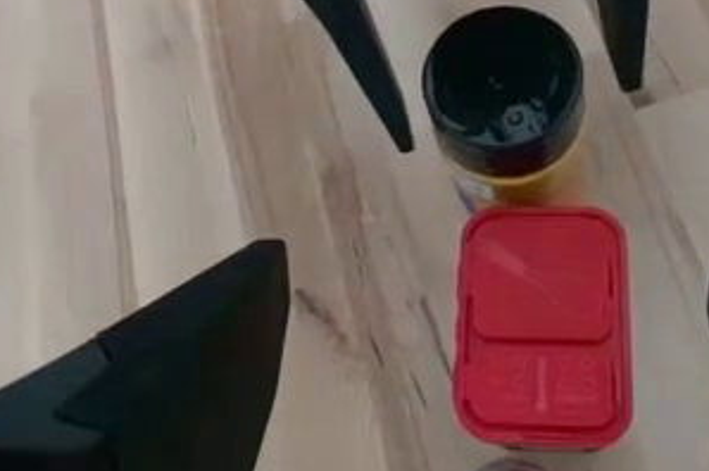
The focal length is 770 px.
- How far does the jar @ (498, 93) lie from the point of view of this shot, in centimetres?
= 21.0
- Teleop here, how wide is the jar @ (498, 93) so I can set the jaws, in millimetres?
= 41
